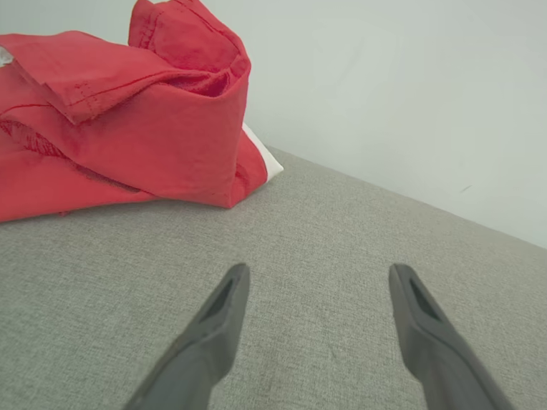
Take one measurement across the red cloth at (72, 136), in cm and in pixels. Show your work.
True span ≈ 12.2 cm
Edge pixels: (65, 32), (77, 208)
Apparent span = √((77 − 65)² + (208 − 32)²) = 176 px
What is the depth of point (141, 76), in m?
0.206
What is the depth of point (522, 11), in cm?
45.6
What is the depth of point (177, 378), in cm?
6.7
